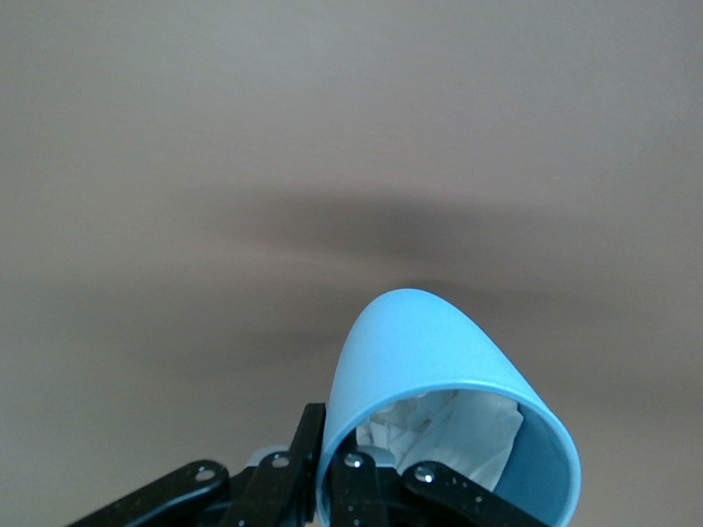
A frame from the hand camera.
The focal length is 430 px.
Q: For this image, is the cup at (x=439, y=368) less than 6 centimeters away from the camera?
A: no
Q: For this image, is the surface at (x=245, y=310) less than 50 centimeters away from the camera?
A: yes
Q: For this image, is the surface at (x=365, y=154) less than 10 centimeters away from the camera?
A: no
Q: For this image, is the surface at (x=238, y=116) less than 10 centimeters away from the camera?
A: no
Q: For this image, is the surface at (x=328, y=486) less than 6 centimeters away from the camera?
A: no
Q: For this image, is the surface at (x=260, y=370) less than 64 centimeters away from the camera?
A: yes
